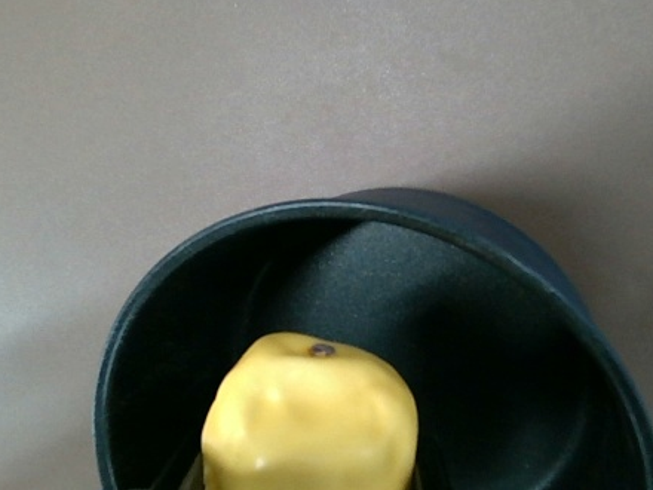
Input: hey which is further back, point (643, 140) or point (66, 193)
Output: point (66, 193)
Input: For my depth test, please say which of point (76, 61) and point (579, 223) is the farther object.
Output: point (76, 61)
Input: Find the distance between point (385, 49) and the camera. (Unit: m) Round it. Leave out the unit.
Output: 0.22
